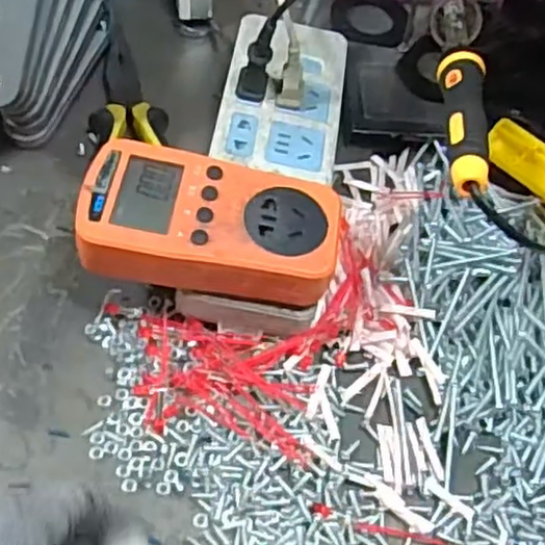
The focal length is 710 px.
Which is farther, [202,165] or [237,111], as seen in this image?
[237,111]

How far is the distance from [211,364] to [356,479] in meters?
0.095

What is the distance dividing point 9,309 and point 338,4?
32.5cm

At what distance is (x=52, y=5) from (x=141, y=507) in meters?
0.281

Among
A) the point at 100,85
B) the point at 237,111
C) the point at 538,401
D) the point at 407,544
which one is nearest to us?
the point at 407,544

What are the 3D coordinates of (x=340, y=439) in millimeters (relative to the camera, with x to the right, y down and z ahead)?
(36, 88, 376)

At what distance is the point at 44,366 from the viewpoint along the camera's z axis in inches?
15.11

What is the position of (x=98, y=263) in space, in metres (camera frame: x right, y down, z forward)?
(-0.084, -0.004, 0.346)

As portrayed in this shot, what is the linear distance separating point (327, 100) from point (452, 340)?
0.174m

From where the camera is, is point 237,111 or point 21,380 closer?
point 21,380

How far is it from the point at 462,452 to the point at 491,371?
0.157 feet

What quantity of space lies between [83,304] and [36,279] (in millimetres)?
33

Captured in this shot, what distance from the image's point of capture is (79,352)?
0.389 metres

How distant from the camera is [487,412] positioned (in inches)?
15.21

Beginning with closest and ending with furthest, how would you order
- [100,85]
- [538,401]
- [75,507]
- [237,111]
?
[75,507]
[538,401]
[237,111]
[100,85]

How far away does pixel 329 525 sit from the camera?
13.72 inches

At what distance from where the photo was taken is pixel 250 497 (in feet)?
1.156

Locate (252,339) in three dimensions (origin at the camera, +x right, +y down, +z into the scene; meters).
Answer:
(-0.011, 0.037, 0.391)

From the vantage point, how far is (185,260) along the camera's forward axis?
0.342m

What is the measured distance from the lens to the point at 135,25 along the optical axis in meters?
0.518

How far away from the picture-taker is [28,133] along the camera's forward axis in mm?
453

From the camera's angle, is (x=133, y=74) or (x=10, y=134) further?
(x=133, y=74)

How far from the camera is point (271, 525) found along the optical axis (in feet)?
1.139
